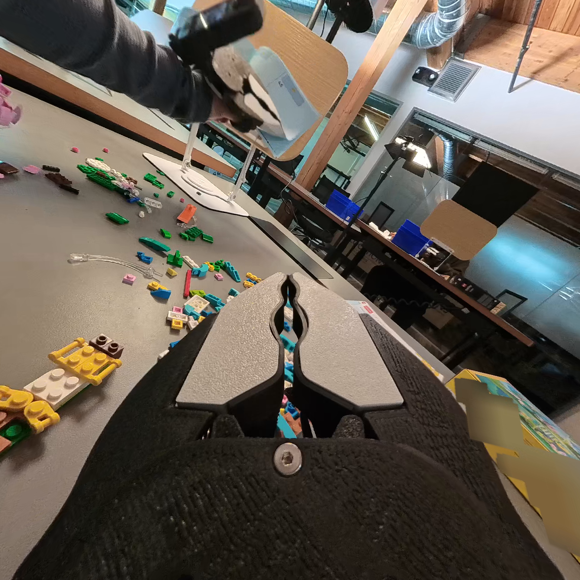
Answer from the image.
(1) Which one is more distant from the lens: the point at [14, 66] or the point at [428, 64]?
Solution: The point at [428, 64]
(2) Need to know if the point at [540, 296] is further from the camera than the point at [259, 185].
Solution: Yes
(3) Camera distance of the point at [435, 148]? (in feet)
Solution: 11.9 ft
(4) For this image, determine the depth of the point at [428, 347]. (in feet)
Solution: 10.8 ft
